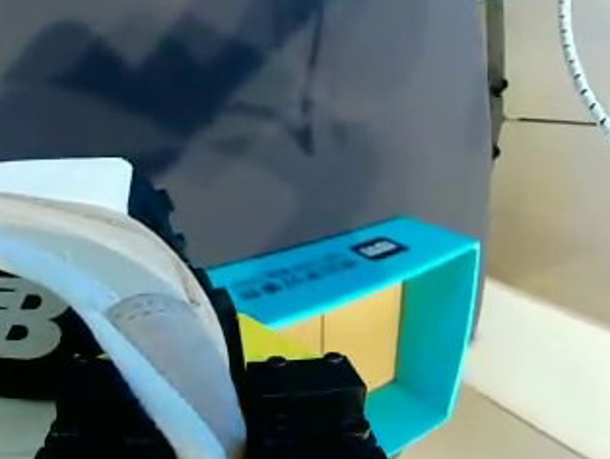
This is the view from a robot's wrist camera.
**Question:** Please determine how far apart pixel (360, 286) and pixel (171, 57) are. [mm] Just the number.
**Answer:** 299

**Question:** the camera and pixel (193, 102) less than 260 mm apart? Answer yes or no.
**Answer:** no

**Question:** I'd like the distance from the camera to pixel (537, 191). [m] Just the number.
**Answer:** 1.545

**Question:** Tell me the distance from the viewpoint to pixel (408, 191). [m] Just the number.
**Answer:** 0.586

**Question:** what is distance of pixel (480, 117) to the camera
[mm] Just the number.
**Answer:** 644

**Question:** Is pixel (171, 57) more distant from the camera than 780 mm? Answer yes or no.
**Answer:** no

